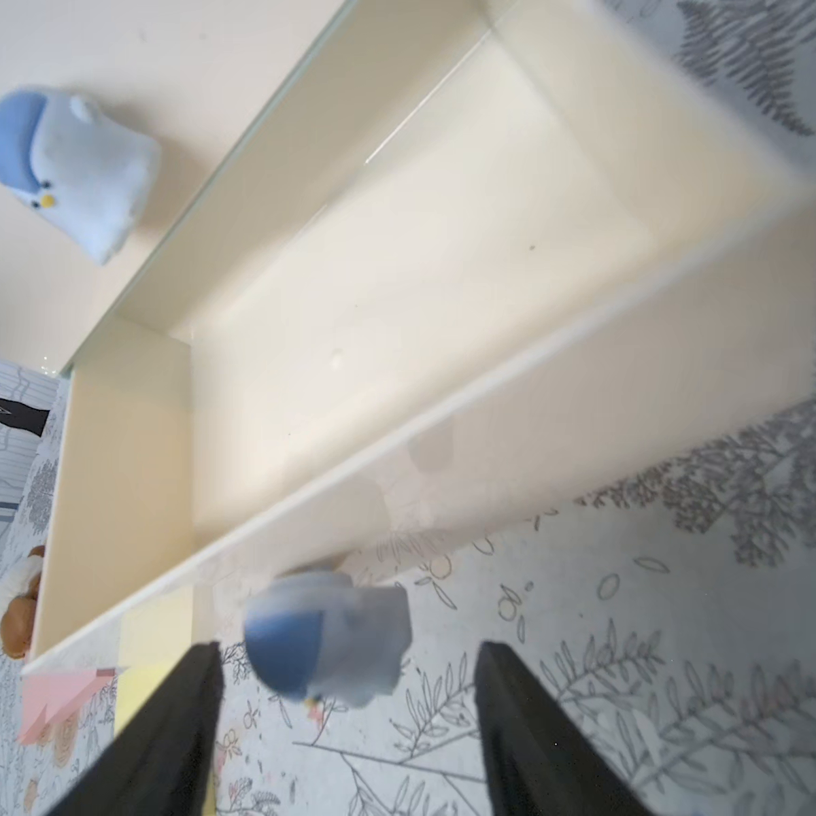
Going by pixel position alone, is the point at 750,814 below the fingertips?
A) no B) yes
B
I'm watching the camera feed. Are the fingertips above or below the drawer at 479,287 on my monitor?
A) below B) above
A
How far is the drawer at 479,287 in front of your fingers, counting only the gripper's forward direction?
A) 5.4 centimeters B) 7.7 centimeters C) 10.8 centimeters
A
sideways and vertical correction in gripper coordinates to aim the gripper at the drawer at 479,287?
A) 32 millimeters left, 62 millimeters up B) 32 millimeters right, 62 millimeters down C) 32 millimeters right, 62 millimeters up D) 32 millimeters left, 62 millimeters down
C
